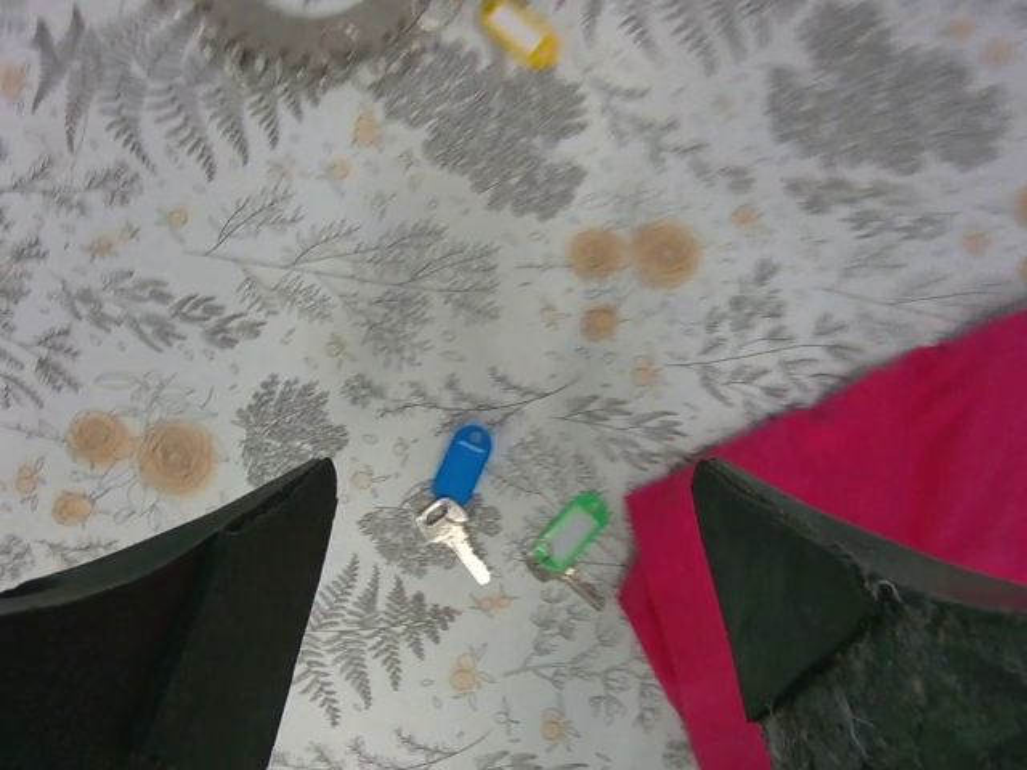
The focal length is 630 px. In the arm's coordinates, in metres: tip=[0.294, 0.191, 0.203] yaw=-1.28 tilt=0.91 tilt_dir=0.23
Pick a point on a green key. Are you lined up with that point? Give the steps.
Green key: at (583, 520)
Going straight down, the gripper lands at: (492, 440)
Error right in the picture ≈ 0.051 m
Error up in the picture ≈ -0.045 m
Picture right, in the arm's axes = (cos(yaw), sin(yaw)) = (cos(-1.28), sin(-1.28)) = (0.287, -0.958)
Picture up, in the arm's axes = (-sin(yaw), cos(yaw)) = (0.958, 0.287)
Move = error right · picture right + error up · picture up = 0.051 · (0.287, -0.958) + (-0.045) · (0.958, 0.287) = (-0.028, -0.062) m
Goal = tip + move = (0.294, 0.191) + (-0.028, -0.062) = (0.266, 0.129) m
Distance to move = √((-0.028)² + (-0.062)²) = 0.068 m
Lined up (within 0.02 m)? 0.068 ≥ 0.02, so no
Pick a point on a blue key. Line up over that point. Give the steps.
Blue key: at (469, 449)
Going straight down, the gripper lands at: (492, 440)
Error right in the picture ≈ -0.012 m
Error up in the picture ≈ -0.005 m
Picture right, in the arm's axes = (cos(yaw), sin(yaw)) = (cos(-1.28), sin(-1.28)) = (0.287, -0.958)
Picture up, in the arm's axes = (-sin(yaw), cos(yaw)) = (0.958, 0.287)
Move = error right · picture right + error up · picture up = -0.012 · (0.287, -0.958) + (-0.005) · (0.958, 0.287) = (-0.008, 0.010) m
Goal = tip + move = (0.294, 0.191) + (-0.008, 0.010) = (0.286, 0.201) m
Distance to move = √((-0.008)² + 0.010²) = 0.013 m
Lined up before the move (within 0.02 m)? 0.013 < 0.02, so yes
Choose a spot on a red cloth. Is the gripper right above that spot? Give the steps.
Red cloth: at (910, 456)
Going straight down, the gripper lands at: (492, 440)
Error right in the picture ≈ 0.235 m
Error up in the picture ≈ -0.010 m
Picture right, in the arm's axes = (cos(yaw), sin(yaw)) = (cos(-1.28), sin(-1.28)) = (0.287, -0.958)
Picture up, in the arm's axes = (-sin(yaw), cos(yaw)) = (0.958, 0.287)
Move = error right · picture right + error up · picture up = 0.235 · (0.287, -0.958) + (-0.010) · (0.958, 0.287) = (0.058, -0.228) m
Goal = tip + move = (0.294, 0.191) + (0.058, -0.228) = (0.352, -0.037) m
Distance to move = √(0.058² + (-0.228)²) = 0.235 m
Lined up (within 0.02 m)? 0.235 ≥ 0.02, so no
